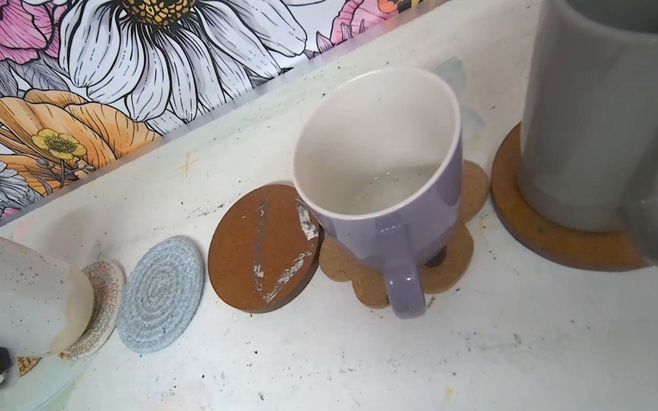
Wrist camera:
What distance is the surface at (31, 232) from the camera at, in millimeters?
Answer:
459mm
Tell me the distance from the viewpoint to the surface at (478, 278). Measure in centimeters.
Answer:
21cm
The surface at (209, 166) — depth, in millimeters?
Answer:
367mm
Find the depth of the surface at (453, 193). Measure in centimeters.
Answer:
17cm
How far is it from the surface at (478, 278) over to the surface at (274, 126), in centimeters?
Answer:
24cm
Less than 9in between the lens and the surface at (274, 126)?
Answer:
No
